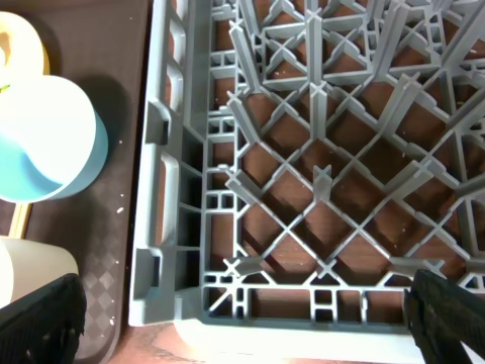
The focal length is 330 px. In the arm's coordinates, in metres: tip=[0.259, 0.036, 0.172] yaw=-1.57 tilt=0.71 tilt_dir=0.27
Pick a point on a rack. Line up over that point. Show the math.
Rack: pixel (345, 182)
Going straight down, the gripper lands at: (290, 278)
Gap right in the image ≈ 0.047 m
Gap up in the image ≈ 0.077 m
Image right, in the arm's axes = (cos(yaw), sin(yaw)) = (cos(-1.57), sin(-1.57)) = (0.001, -1.000)
Image up, in the arm's axes = (-sin(yaw), cos(yaw)) = (1.000, 0.001)
Move = gap right × image right + gap up × image up = 0.047 × (0.001, -1.000) + 0.077 × (1.000, 0.001) = (0.077, -0.047) m
Goal = tip + move = (0.259, 0.036) + (0.077, -0.047) = (0.336, -0.011) m
Distance to move = √(0.077² + (-0.047)²) = 0.090 m
Lined up to begin with (within 0.02 m)? 0.090 ≥ 0.02, so no
